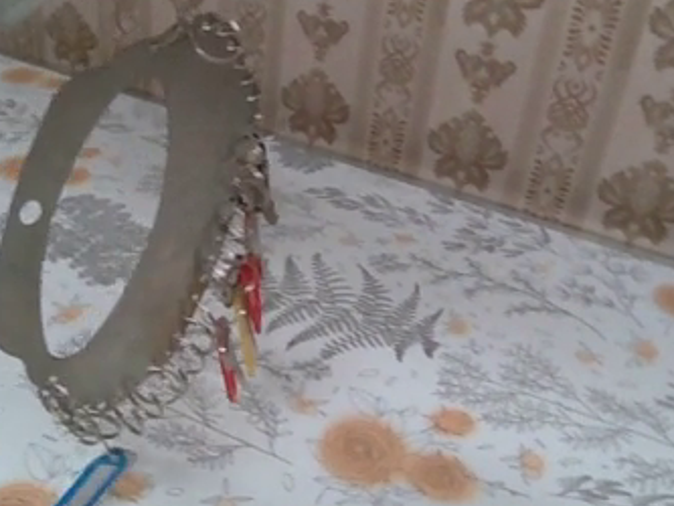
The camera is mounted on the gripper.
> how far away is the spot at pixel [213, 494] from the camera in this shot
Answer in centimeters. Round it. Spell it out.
thirty-nine centimetres
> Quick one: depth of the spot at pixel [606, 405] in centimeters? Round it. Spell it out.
forty-seven centimetres
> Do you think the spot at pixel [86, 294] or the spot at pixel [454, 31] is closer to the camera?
the spot at pixel [86, 294]
